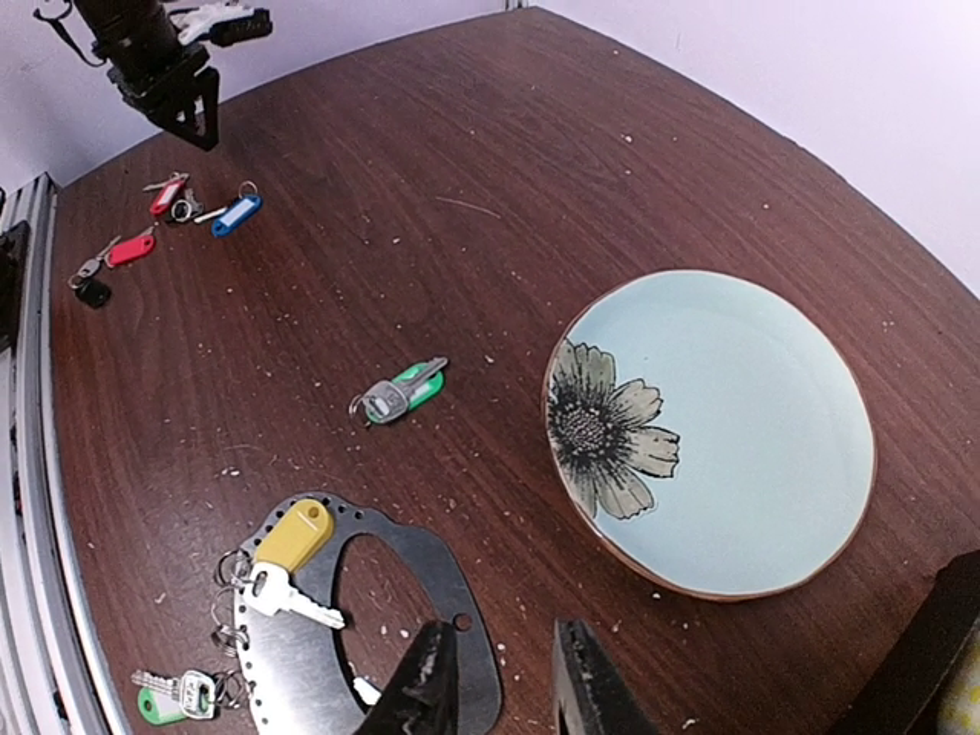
What vertical jog, in the gripper frame, puts the fingertips in line with the red-tagged key at (141, 245), in mm?
up by 36
Measure how far the yellow-tagged key at (303, 529) is from the gripper's fingertips. In mm, please. Just the number.
178
Please report the left/right offset of the pale green flowered plate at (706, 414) from the gripper. In mm, please.
right by 115
Distance from the jaw tips to the green-tagged key at (389, 398) along the approach axis, in mm? Just the number.
189
Does reaching the green-tagged key at (389, 398) mean moving the hand left or right?
left
Where does the red-tagged key at (141, 245) sit laterally compared with the fingertips, in mm?
left by 301
